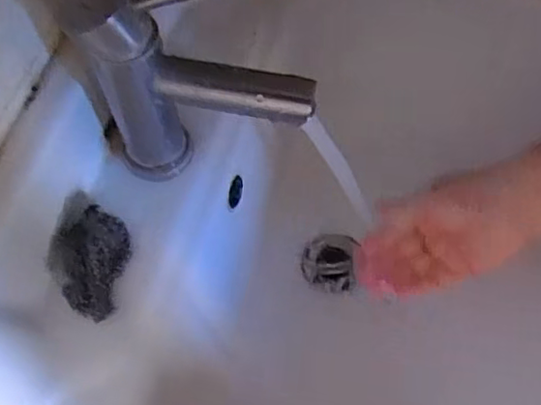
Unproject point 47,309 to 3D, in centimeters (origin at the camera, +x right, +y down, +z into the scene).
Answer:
(-15.6, 7.5, 44.4)

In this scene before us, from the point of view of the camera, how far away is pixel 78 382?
43.4 cm

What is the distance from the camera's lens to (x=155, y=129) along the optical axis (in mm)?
463

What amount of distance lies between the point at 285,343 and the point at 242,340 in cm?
3.8

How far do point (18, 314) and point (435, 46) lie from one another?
418 millimetres

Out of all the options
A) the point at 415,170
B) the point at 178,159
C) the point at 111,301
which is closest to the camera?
the point at 111,301

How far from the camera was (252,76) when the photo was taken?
0.399 meters

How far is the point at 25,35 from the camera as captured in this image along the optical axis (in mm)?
414

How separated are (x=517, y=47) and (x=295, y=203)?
246 mm

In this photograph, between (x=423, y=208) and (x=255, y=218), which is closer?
(x=423, y=208)

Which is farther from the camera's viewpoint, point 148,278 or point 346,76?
point 346,76

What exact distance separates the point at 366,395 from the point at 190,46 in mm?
352

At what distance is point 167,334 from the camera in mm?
478

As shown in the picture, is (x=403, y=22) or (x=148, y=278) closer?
(x=148, y=278)

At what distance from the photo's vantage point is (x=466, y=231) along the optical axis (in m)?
0.479

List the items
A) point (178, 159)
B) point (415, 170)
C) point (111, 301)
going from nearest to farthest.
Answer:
1. point (111, 301)
2. point (178, 159)
3. point (415, 170)

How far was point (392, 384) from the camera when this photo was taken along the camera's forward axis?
1.733ft

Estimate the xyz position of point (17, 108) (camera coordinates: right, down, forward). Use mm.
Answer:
(-170, -63, 423)

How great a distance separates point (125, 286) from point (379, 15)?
0.335 metres

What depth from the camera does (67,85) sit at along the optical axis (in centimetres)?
45.0

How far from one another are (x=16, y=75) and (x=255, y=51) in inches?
9.81

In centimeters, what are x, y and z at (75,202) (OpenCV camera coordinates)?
(-14.5, 0.0, 46.8)

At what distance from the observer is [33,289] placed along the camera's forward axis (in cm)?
43.9
